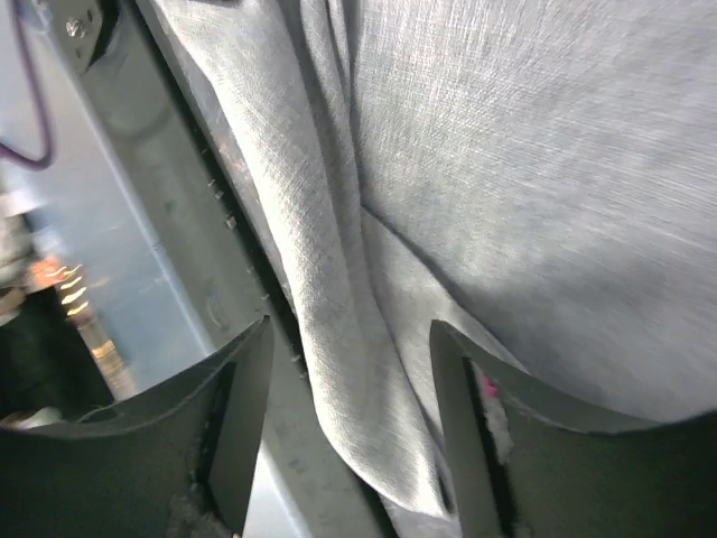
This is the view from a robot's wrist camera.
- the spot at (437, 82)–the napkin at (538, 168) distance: 41 millimeters.
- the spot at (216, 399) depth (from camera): 91 millimeters.
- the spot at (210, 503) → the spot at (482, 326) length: 107 millimeters.
